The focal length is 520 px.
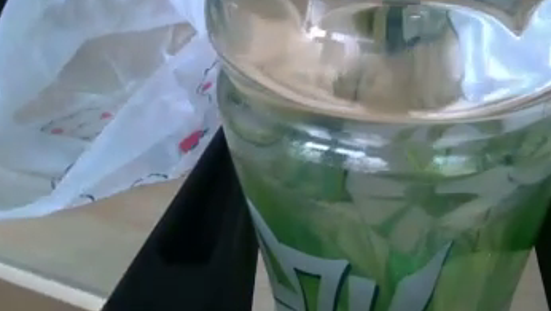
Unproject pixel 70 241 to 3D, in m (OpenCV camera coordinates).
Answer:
(-0.148, 0.063, 0.418)

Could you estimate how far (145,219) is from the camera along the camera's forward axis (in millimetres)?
424

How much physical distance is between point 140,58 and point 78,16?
0.082 metres

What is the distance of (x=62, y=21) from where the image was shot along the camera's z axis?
622 millimetres

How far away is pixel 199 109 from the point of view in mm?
448

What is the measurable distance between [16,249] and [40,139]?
0.499ft

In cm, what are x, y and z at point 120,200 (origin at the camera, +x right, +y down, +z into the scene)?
(-12.1, 3.5, 44.5)

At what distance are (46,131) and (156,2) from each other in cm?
18.9

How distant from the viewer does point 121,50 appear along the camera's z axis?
2.134 feet

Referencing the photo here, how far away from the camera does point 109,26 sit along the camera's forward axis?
2.139 feet

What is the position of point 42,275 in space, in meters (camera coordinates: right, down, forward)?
(-0.159, 0.082, 0.396)

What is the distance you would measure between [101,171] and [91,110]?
180 millimetres

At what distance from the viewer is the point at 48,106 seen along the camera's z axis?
0.586m

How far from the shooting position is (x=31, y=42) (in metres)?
0.582

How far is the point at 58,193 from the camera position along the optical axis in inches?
16.33

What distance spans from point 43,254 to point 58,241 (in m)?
0.013

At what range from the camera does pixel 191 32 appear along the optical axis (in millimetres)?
630
